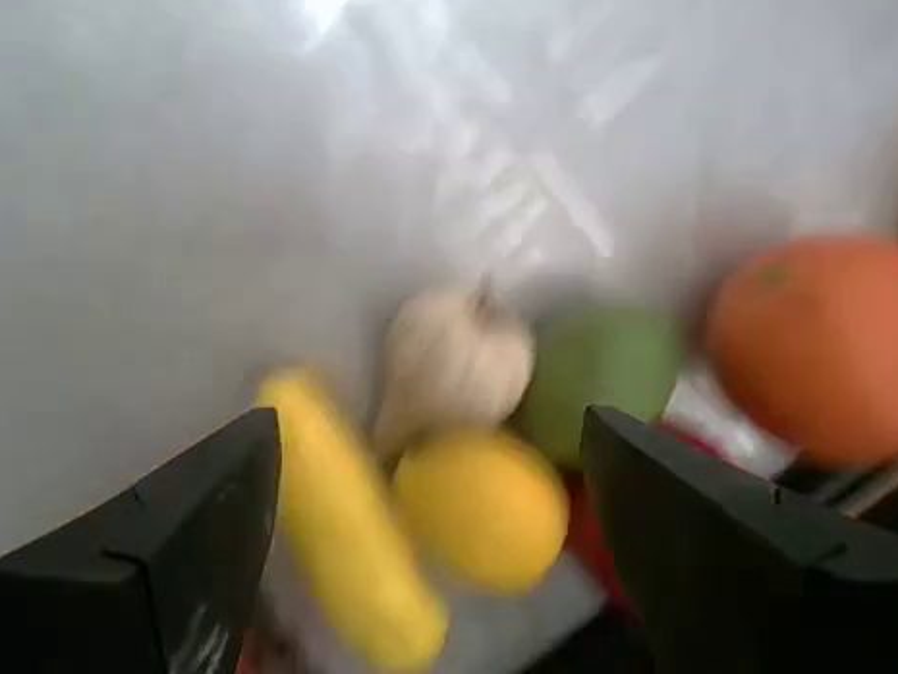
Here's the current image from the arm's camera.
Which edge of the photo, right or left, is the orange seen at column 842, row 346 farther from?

Left

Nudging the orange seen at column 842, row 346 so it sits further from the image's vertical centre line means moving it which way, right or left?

Right

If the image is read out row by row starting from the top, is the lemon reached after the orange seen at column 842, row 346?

Yes

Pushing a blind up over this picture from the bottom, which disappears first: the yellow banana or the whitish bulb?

The yellow banana

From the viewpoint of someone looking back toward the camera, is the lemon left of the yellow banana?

Yes

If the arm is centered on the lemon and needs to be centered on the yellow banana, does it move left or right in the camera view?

Left

